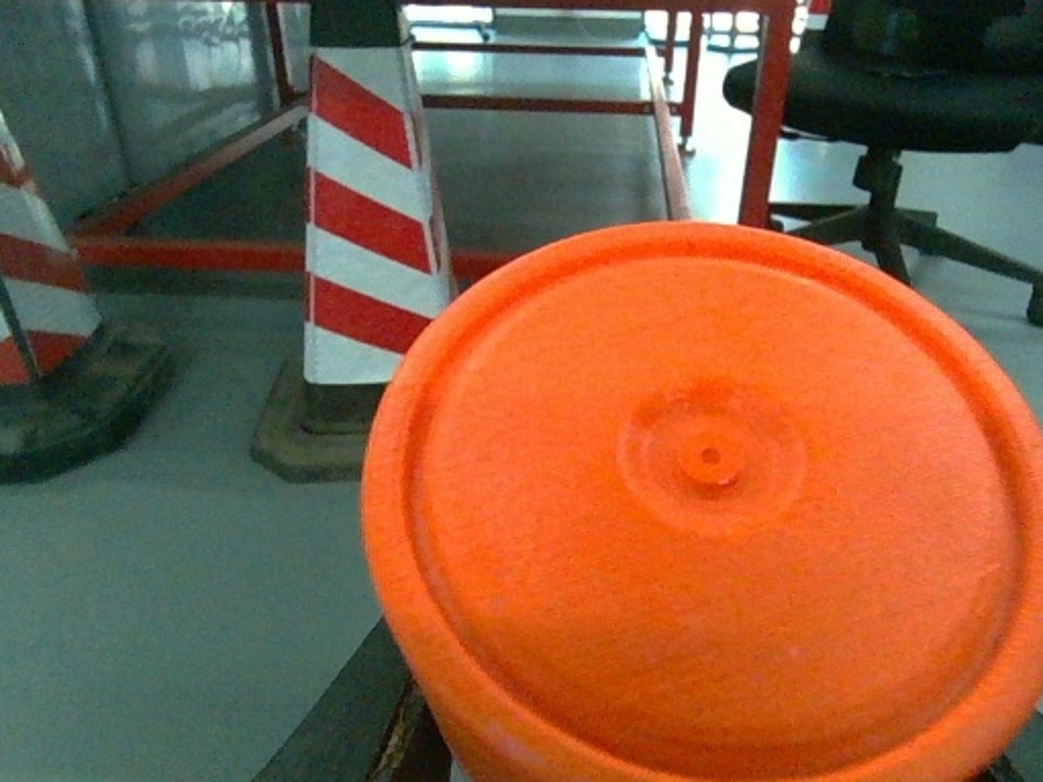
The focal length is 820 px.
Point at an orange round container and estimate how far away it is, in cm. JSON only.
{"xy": [721, 538], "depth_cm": 6.1}
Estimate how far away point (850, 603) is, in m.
0.06
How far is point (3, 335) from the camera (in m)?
1.04
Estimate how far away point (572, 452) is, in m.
0.06
